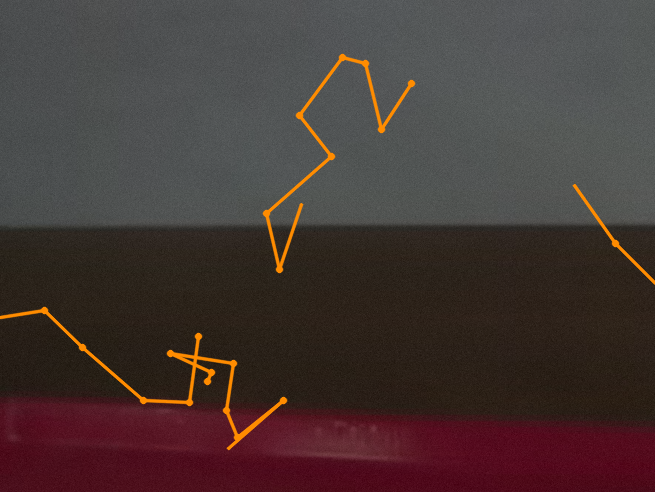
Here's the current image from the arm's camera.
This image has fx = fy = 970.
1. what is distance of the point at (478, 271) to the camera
about 57.9 centimeters
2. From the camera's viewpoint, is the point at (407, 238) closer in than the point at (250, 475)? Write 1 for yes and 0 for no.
0
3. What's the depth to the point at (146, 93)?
about 69.5 centimeters
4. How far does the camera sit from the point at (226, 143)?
about 68.9 centimeters
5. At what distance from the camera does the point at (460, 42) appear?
about 60.4 centimeters
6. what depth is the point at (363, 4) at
about 61.7 centimeters
